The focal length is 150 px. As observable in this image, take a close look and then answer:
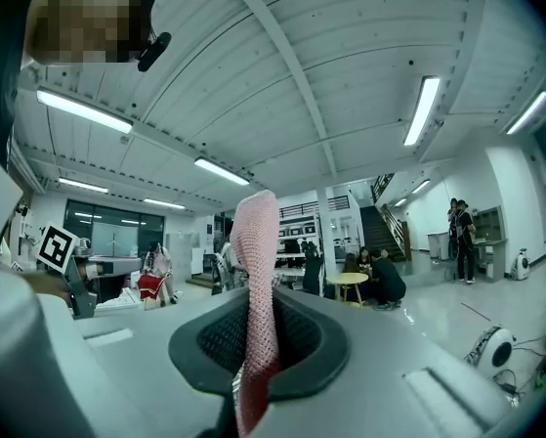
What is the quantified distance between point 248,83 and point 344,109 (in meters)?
1.281

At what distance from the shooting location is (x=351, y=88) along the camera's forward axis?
1.272 metres

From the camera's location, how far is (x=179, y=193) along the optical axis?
3749 millimetres

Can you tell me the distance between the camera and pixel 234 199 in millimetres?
4828

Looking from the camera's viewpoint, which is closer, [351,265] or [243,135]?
[243,135]

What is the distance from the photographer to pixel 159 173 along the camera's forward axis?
103.38 inches

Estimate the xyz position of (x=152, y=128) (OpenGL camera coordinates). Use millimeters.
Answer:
(-1655, 1248, -1473)

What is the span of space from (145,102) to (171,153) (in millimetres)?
1099

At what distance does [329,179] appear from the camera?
345.2 cm

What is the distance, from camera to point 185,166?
2.581m

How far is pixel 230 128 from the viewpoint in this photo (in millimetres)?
1842

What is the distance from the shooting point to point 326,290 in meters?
2.978

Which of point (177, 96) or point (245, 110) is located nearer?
point (177, 96)

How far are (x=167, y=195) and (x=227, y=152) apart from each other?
2.446 metres

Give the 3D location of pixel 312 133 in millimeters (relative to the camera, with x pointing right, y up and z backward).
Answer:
(626, 1333, -2082)

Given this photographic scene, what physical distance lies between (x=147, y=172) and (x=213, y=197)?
6.910ft

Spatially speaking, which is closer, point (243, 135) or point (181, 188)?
point (243, 135)
